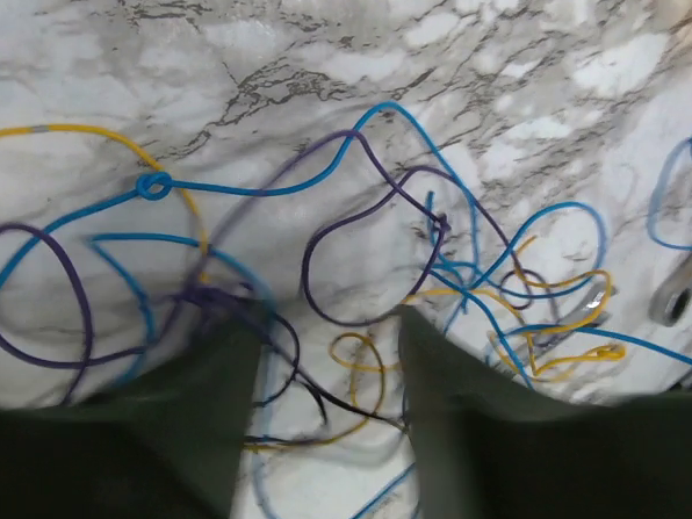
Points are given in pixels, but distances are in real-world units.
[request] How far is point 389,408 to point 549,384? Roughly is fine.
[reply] My estimate is 13 cm.
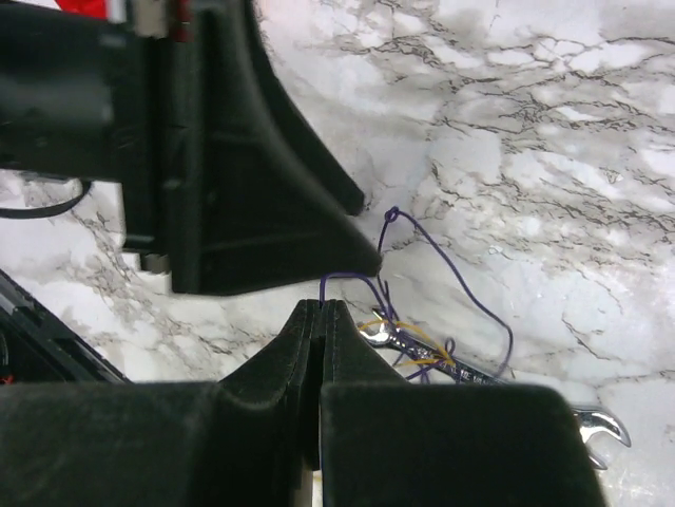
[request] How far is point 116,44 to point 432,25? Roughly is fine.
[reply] My estimate is 20 cm.
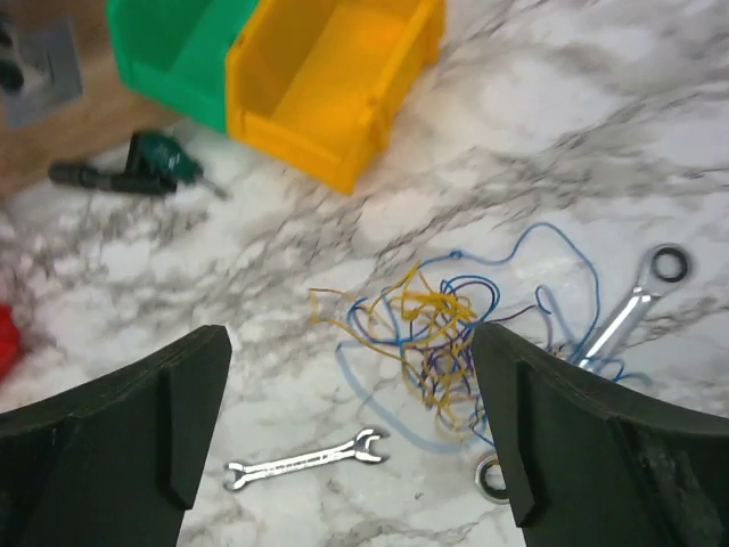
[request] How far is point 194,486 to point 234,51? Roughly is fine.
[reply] My estimate is 31 cm.
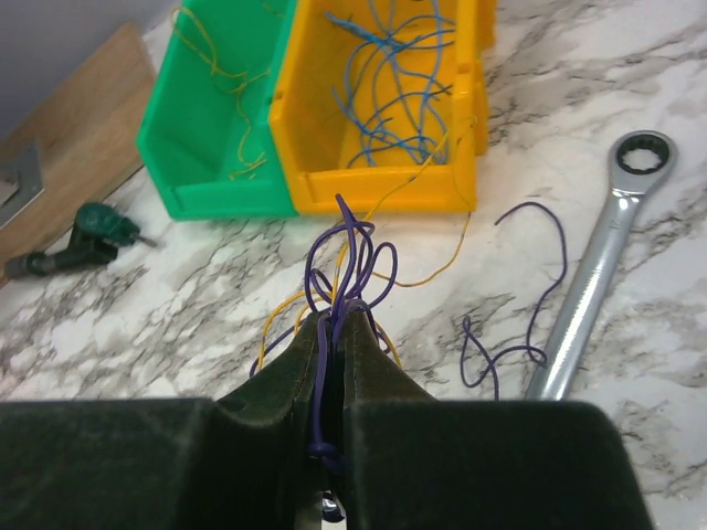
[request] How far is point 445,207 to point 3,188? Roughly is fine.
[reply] My estimate is 50 cm.
